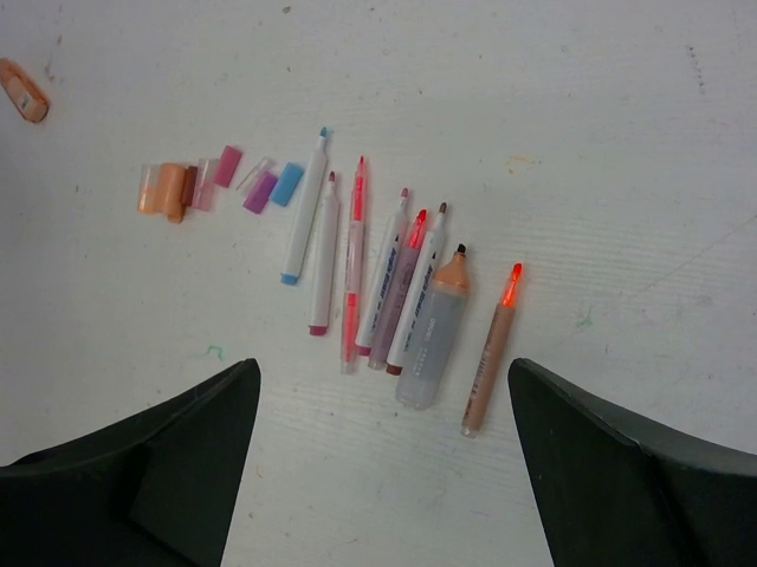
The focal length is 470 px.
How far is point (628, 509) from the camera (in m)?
0.08
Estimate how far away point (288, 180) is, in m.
0.33
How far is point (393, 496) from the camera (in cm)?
29.6
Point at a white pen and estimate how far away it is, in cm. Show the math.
Pixel: (329, 207)
Endpoints: (318, 336), (334, 172)
Size in pixels = √((334 - 318)² + (336 - 172)²) = 165 px
Real size ≈ 11.2 cm
Depth = focal length × real size / size in pixels = 470 × 11.2 / 165 = 31.9 cm
